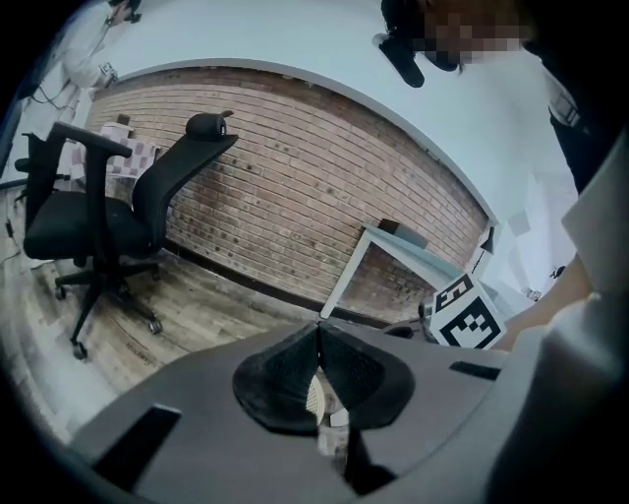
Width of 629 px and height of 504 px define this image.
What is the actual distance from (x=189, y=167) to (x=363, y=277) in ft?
3.859

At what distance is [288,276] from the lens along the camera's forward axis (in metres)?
1.020

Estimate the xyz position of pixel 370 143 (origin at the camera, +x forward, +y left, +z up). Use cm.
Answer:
(77.6, -33.0, 66.1)

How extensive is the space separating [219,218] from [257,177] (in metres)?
0.368

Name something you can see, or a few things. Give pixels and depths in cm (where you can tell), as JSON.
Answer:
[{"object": "black office chair", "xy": [92, 227]}, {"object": "brick wall", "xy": [294, 187], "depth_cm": 84.4}]

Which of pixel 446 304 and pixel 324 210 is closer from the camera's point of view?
pixel 446 304

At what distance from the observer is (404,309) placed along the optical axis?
118.5 cm

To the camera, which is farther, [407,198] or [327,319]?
[327,319]

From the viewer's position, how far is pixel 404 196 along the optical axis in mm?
886

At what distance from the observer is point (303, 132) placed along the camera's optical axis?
29.28 inches

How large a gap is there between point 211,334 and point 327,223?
0.888m

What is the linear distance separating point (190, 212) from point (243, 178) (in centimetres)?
46.8

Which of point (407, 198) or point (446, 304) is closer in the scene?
point (446, 304)

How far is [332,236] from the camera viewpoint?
0.949m

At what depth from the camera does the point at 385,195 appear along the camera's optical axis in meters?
0.881

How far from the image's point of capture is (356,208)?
89.9 cm

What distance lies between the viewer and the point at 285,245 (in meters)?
0.952

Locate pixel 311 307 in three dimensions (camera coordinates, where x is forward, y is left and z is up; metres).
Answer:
(1.094, 0.041, -0.438)
